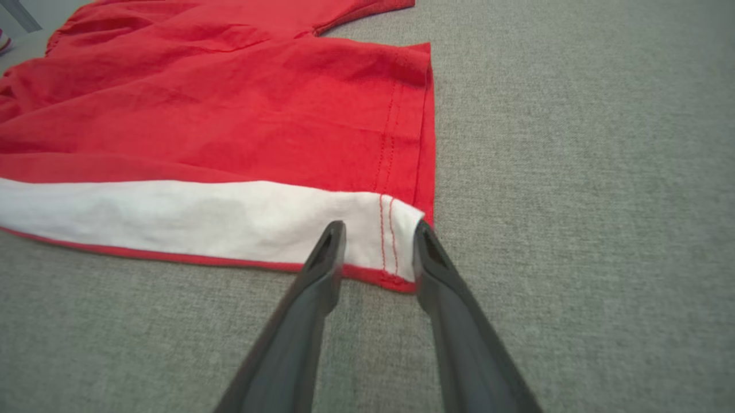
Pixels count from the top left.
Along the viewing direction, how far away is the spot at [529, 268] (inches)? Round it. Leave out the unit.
4
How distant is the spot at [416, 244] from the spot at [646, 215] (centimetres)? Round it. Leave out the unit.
10
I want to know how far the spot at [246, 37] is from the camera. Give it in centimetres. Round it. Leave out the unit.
20
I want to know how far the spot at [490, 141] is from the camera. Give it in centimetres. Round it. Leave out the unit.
14
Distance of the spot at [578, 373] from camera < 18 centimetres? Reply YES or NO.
YES.
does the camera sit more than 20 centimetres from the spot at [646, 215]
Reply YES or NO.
NO.
